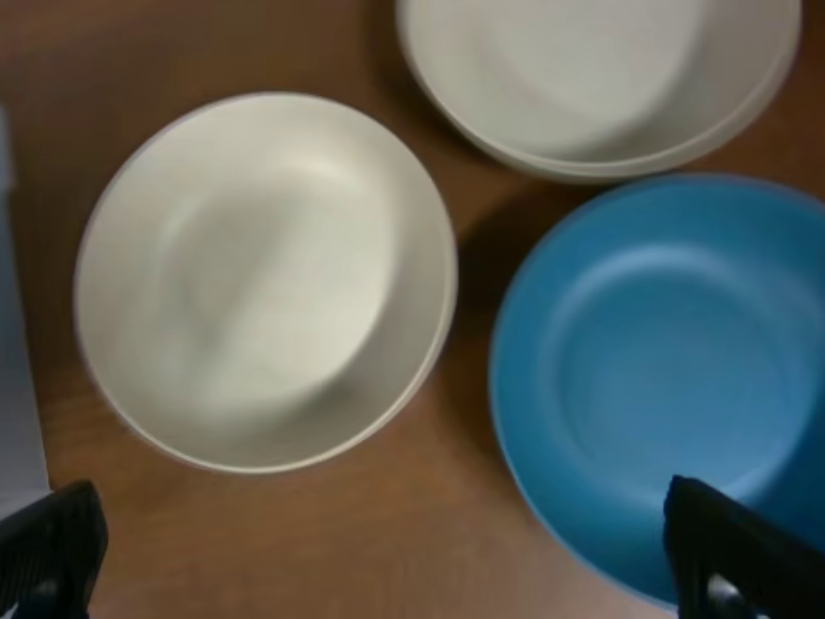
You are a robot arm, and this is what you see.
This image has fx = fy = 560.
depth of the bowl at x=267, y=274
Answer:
34.0 cm.
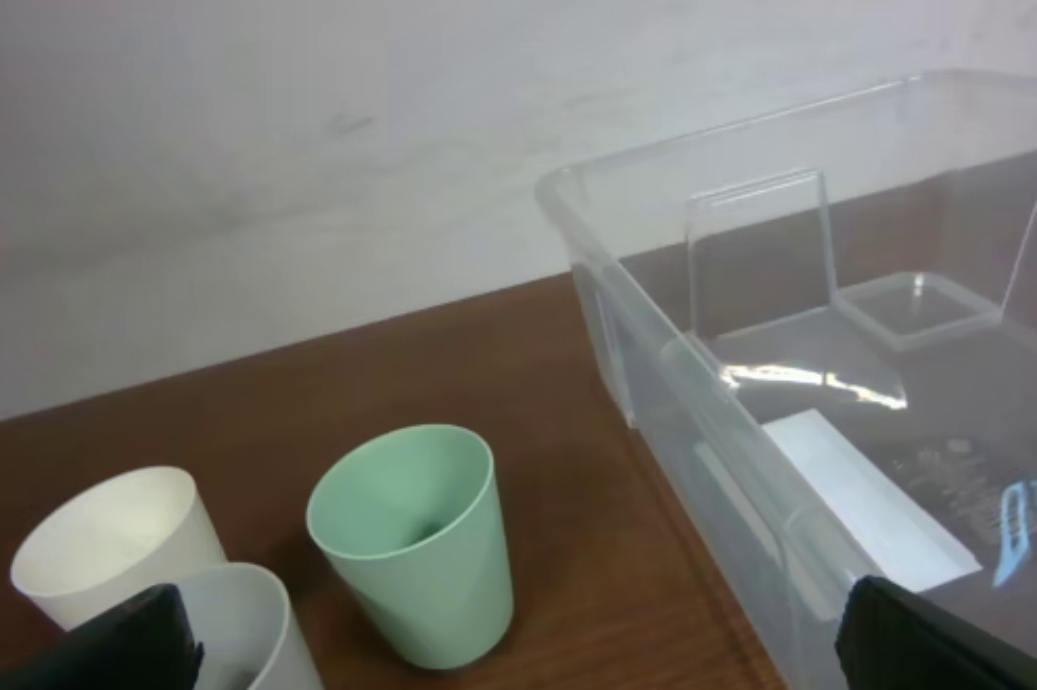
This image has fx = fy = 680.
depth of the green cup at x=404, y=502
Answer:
31.5 cm.
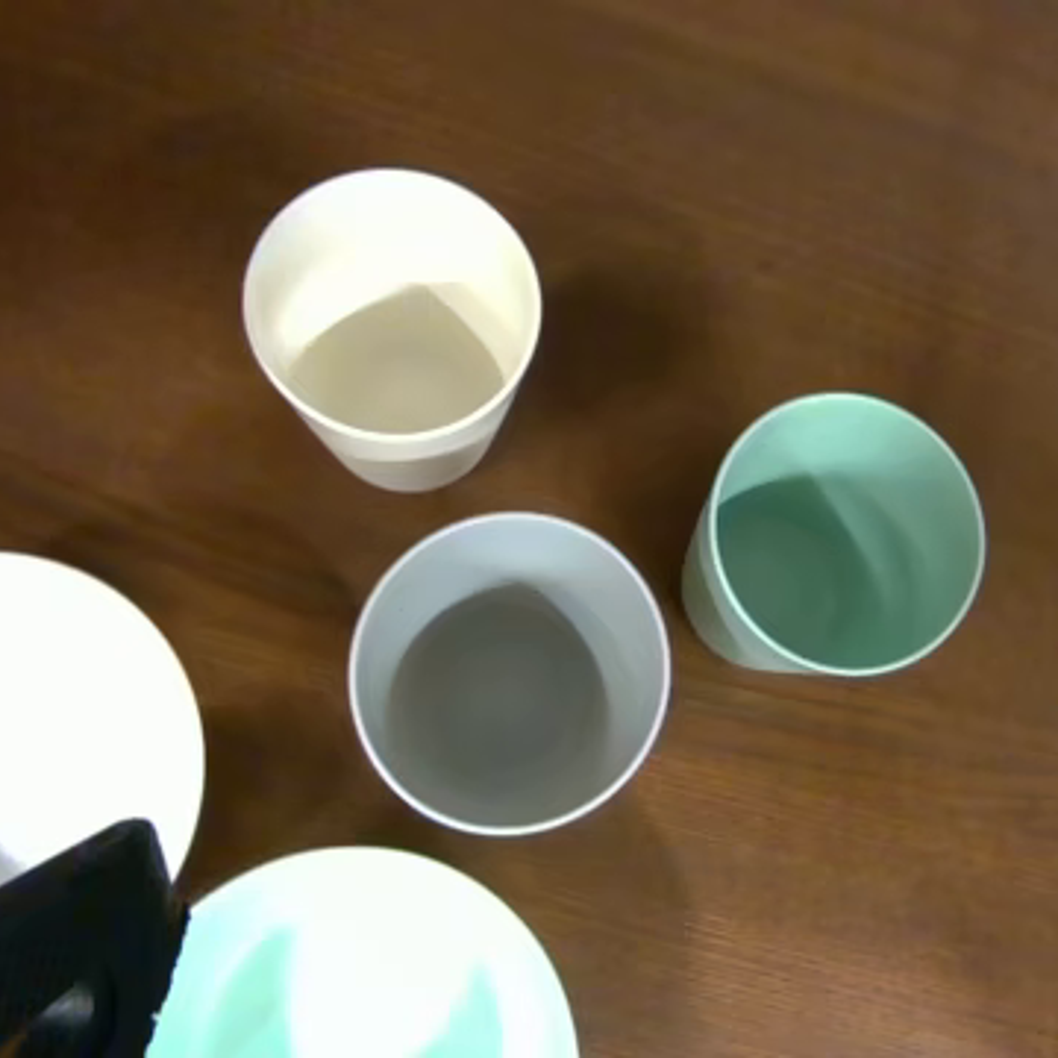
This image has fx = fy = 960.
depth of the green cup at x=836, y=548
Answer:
32.7 cm.
